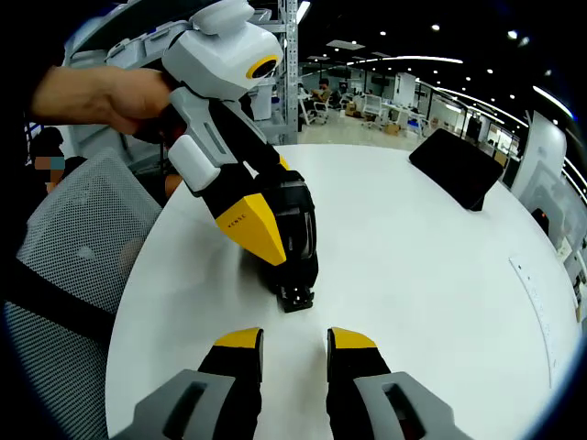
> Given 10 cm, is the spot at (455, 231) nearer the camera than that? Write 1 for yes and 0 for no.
0
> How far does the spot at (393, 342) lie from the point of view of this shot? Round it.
13 cm.
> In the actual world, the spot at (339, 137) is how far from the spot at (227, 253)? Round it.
319 cm.
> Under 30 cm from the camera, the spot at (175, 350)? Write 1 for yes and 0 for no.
1
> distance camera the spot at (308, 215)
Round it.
14 cm.
